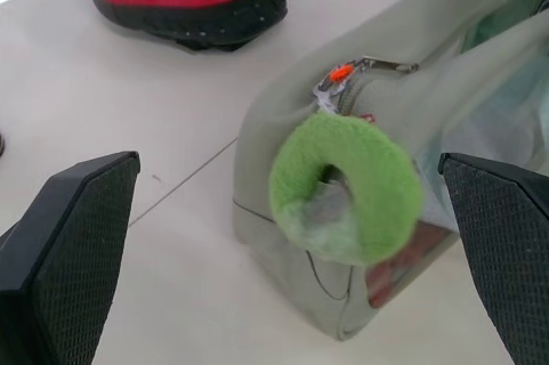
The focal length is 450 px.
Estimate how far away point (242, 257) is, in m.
0.307
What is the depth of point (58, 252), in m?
0.065
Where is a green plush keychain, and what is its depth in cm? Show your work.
Position in the image: (370, 222)
Edge pixels: (278, 156), (415, 224)
Size in pixels = √((415 - 278)² + (224 - 156)²) = 153 px
Physical size ≈ 6.3 cm
Depth = focal length · physical size / size in pixels = 450 · 6.3 / 153 = 18.5 cm
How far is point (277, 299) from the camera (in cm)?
28.5
